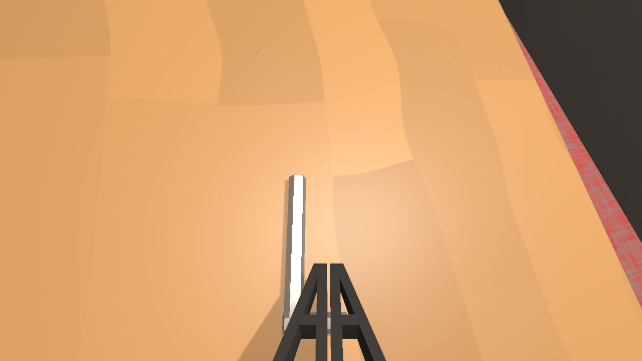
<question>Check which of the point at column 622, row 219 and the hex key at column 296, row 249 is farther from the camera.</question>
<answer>the point at column 622, row 219</answer>
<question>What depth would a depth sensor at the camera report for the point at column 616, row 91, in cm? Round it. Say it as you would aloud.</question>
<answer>forty-four centimetres</answer>
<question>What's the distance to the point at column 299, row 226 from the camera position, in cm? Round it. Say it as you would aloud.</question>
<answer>thirteen centimetres</answer>
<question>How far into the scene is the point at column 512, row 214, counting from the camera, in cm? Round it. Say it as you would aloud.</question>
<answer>sixteen centimetres</answer>
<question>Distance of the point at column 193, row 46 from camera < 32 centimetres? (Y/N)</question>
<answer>Y</answer>
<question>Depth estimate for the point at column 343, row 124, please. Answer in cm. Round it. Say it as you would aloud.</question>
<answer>sixteen centimetres</answer>
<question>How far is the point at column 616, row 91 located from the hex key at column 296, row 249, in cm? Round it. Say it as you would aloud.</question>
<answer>fifty-five centimetres</answer>
